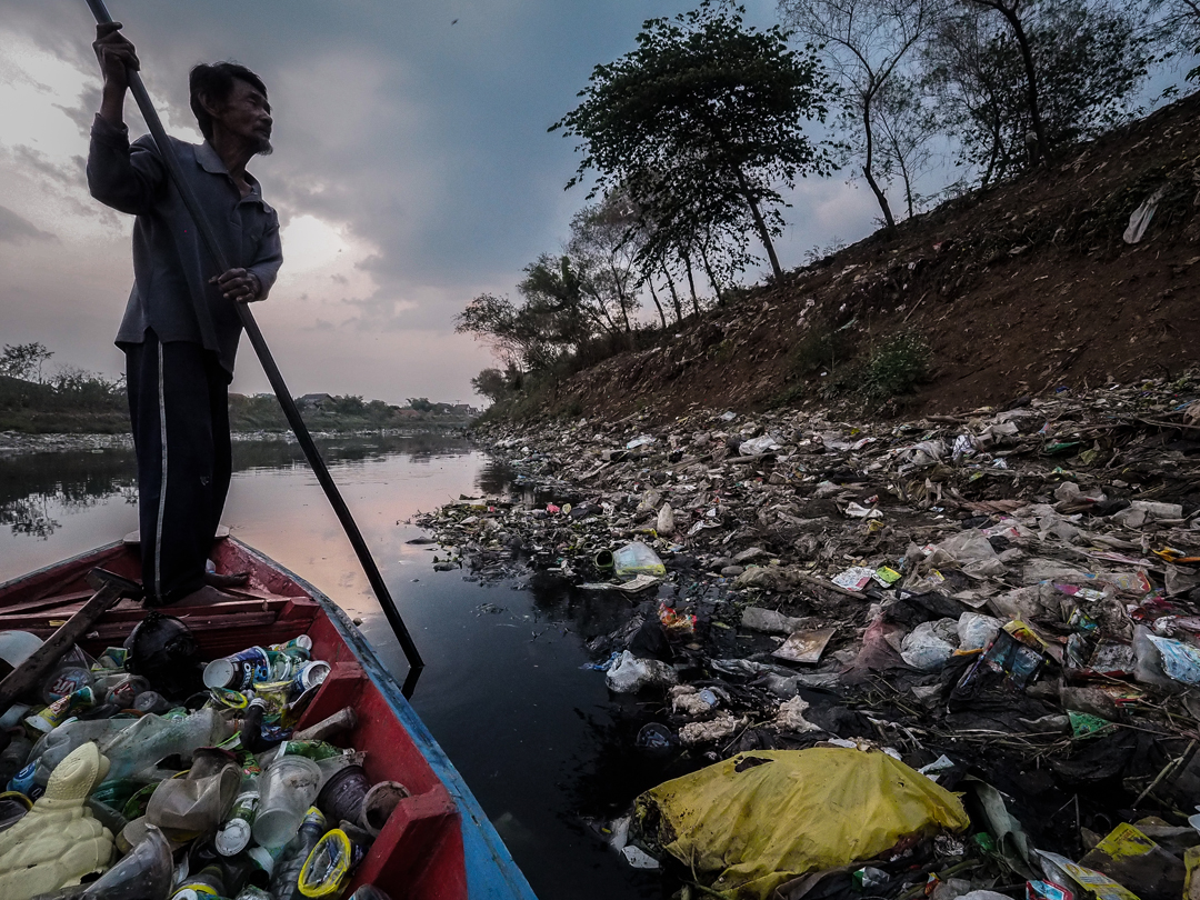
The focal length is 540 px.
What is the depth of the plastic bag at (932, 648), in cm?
227.9
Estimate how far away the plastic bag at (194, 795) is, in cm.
106.3
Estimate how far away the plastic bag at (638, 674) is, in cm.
242.6
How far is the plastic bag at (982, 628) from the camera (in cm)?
223.0
